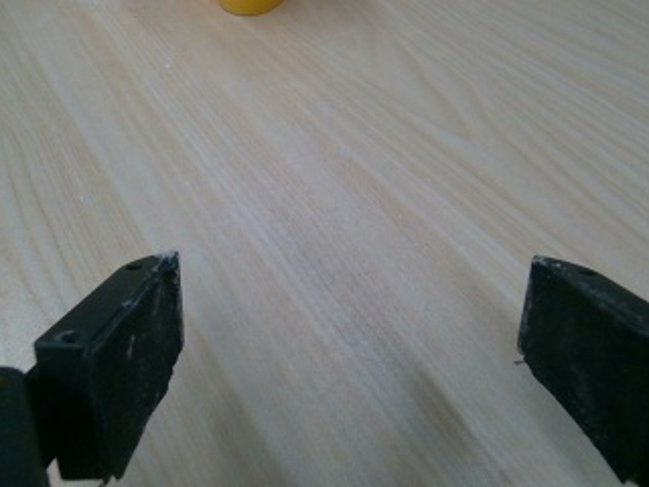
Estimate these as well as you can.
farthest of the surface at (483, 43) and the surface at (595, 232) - the surface at (483, 43)
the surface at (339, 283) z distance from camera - 0.139 m
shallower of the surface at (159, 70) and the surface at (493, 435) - the surface at (493, 435)
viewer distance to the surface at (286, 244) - 0.145 m
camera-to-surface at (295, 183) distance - 0.159 m
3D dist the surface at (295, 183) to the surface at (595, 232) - 0.111 m
